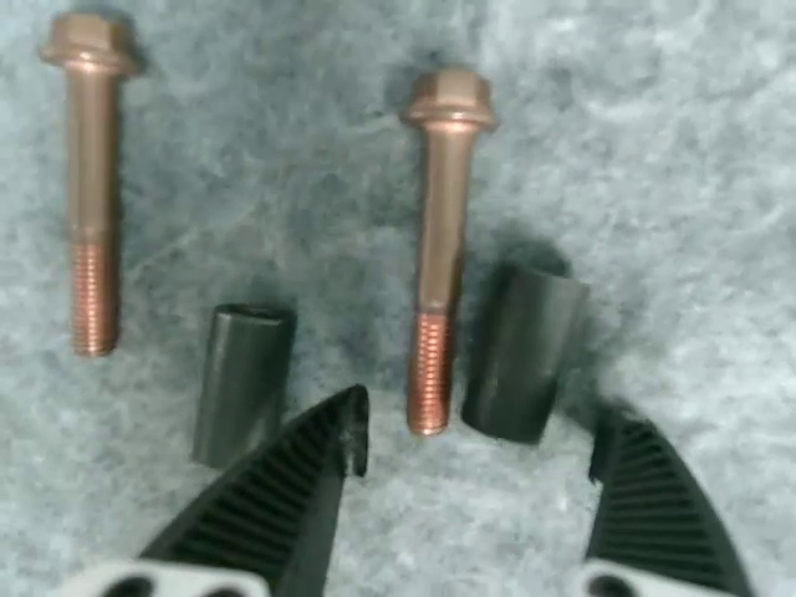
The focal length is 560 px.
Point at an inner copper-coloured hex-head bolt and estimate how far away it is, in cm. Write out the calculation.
Position in the image: (443, 236)
Endpoints: (449, 69), (451, 377)
Size in pixels = sqrt((451 - 449)**2 + (377 - 69)**2) = 308 px
Actual size ~ 6.3 cm
Depth = focal length * actual size / size in pixels = 560 * 6.3 / 308 = 11.5 cm
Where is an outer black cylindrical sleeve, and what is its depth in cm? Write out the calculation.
Position in the image: (243, 386)
Endpoints: (201, 381), (283, 393)
Size in pixels = sqrt((283 - 201)**2 + (393 - 381)**2) = 83 px
Actual size ~ 1.8 cm
Depth = focal length * actual size / size in pixels = 560 * 1.8 / 83 = 12.1 cm
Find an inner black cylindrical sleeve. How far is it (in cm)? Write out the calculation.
Position in the image: (522, 353)
Endpoints: (496, 436), (544, 274)
Size in pixels = sqrt((544 - 496)**2 + (436 - 274)**2) = 169 px
Actual size ~ 3.4 cm
Depth = focal length * actual size / size in pixels = 560 * 3.4 / 169 = 11.3 cm
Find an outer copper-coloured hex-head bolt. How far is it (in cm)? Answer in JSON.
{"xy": [88, 182], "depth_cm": 12.3}
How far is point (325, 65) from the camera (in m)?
0.122
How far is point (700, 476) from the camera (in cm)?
11.9
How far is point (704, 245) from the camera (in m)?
0.115
